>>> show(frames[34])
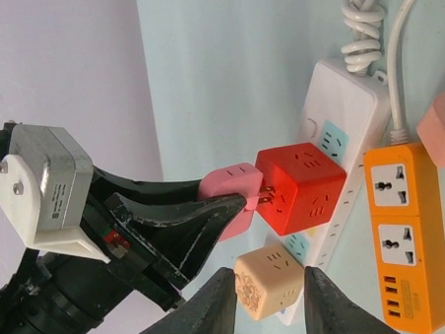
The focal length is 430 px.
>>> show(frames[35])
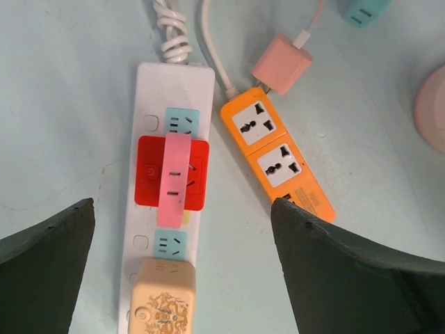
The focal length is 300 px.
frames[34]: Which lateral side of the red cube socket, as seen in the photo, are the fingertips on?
Left.
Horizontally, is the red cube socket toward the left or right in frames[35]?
Left.
